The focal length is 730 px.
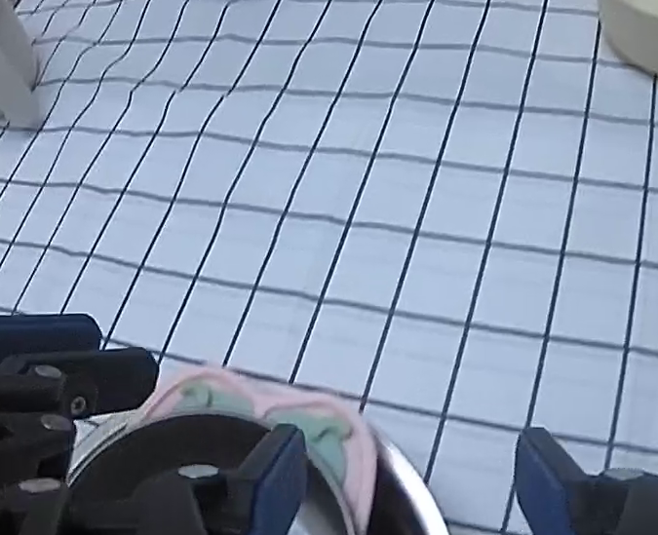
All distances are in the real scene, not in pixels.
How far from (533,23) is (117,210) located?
0.29 metres

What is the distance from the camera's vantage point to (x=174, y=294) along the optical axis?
1.311ft

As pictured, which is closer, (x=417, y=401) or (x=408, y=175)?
(x=417, y=401)

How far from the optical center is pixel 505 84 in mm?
419

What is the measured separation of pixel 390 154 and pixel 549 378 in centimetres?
16.2

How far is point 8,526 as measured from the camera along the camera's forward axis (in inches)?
3.23

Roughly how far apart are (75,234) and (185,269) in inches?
3.58

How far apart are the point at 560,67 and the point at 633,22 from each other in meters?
0.06

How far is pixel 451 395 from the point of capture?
1.076ft

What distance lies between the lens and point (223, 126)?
45.6 cm

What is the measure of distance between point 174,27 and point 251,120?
0.452ft

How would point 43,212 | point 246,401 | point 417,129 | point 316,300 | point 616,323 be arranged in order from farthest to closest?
1. point 43,212
2. point 417,129
3. point 316,300
4. point 616,323
5. point 246,401

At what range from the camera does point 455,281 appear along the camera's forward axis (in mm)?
359

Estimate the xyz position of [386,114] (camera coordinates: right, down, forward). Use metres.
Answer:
(0.033, -0.092, 0.428)

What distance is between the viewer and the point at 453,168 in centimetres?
39.6

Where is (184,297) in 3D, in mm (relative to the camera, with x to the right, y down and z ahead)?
(-80, 16, 397)

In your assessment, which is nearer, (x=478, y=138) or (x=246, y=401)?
(x=246, y=401)

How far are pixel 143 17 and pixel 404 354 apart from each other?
0.37 metres

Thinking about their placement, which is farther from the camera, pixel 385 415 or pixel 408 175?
pixel 408 175

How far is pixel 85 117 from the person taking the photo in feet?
1.64

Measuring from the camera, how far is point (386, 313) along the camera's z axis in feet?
1.18

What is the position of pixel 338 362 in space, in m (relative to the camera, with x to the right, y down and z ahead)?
(0.004, 0.046, 0.352)

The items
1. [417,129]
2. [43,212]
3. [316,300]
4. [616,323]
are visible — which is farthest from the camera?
[43,212]
